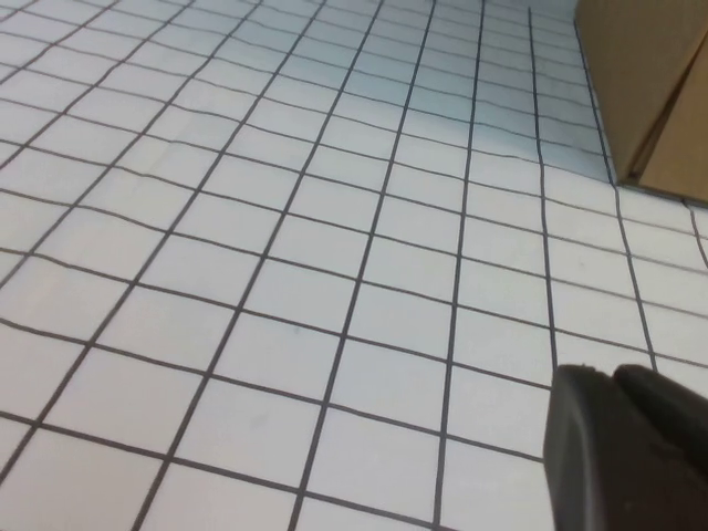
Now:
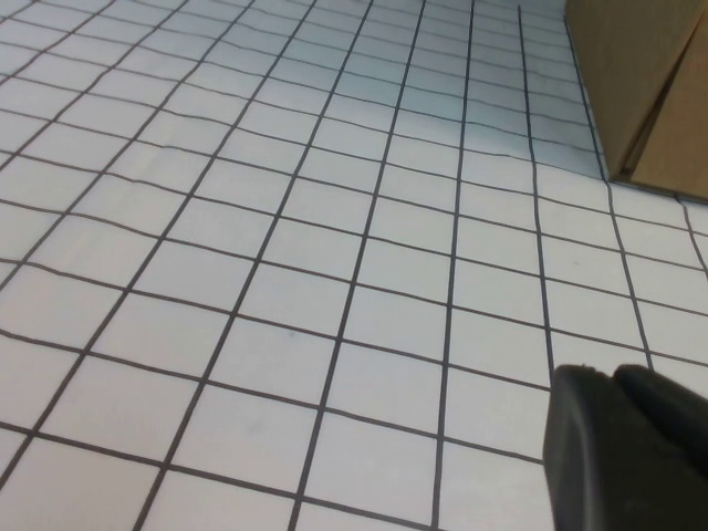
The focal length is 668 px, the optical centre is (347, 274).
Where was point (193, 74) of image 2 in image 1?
[202, 70]
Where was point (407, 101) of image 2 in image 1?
[416, 100]
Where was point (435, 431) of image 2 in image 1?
[438, 429]
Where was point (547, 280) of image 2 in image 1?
[552, 281]
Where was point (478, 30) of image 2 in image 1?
[488, 31]
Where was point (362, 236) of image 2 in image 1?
[368, 234]
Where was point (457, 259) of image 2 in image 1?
[463, 258]
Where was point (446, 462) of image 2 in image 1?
[448, 460]
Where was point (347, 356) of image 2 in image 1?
[352, 353]
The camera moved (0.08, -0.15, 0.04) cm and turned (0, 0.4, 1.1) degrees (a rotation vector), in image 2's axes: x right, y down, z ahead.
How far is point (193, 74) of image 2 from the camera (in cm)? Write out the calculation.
Same point in image 1: (202, 70)
Lens distortion: small
Corrected for the turn = (202, 70) rotated by (0, -0.4, -1.1) degrees = (193, 73)
Disparity in y = 73 - 74 = -1 px, too small to triangulate
Depth by eye ≈ 47.5 cm
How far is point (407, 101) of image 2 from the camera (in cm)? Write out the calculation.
Same point in image 1: (416, 100)
Lens distortion: small
Corrected for the turn = (416, 100) rotated by (0, -0.4, -1.1) degrees = (408, 99)
Disparity in y = 99 - 101 = -2 px, too small to triangulate
Depth by eye ≈ 50.2 cm
